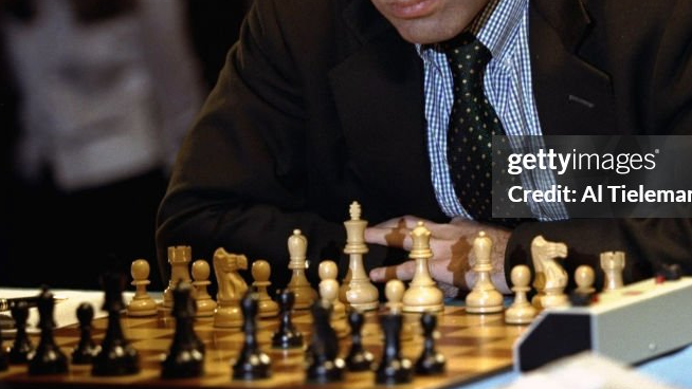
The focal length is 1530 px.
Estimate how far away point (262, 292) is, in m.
2.21
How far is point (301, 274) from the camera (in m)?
2.32
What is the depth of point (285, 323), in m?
1.90
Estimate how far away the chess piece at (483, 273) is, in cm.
209.8
